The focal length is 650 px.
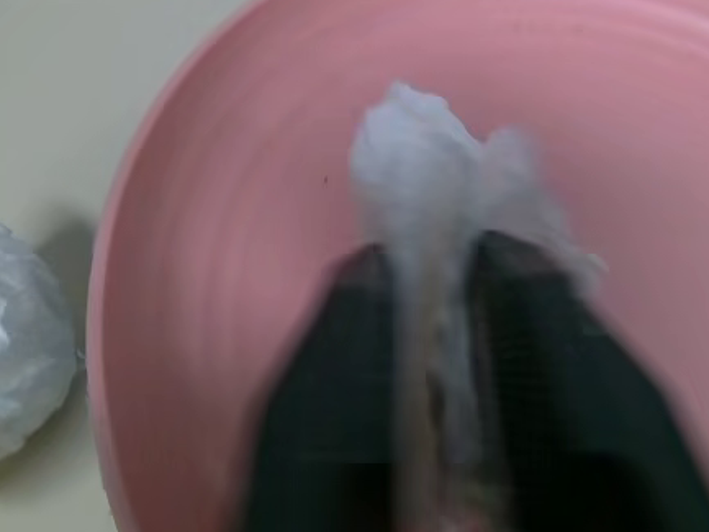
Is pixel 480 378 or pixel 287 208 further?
pixel 287 208

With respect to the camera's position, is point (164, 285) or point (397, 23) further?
point (397, 23)

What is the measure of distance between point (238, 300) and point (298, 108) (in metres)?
0.051

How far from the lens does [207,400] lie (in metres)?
0.114

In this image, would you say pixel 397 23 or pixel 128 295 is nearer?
pixel 128 295

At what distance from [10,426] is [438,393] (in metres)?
0.071

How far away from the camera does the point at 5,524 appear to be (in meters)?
0.110

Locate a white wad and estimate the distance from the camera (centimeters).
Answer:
[429,171], 10.1 centimeters

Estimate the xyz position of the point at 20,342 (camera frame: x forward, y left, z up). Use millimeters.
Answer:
(110, 56, -13)

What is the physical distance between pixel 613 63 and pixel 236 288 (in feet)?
0.384

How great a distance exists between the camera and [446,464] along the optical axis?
85 millimetres

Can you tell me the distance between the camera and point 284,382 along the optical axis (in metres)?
0.068

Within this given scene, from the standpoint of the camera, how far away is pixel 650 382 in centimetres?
6.6

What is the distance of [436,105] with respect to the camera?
112 millimetres

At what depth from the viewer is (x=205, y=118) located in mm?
133

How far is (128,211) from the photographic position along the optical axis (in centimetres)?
11.5

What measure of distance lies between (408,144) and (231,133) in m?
0.049

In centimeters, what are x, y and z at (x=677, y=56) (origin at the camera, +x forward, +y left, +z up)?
(16.9, -8.7, 5.7)
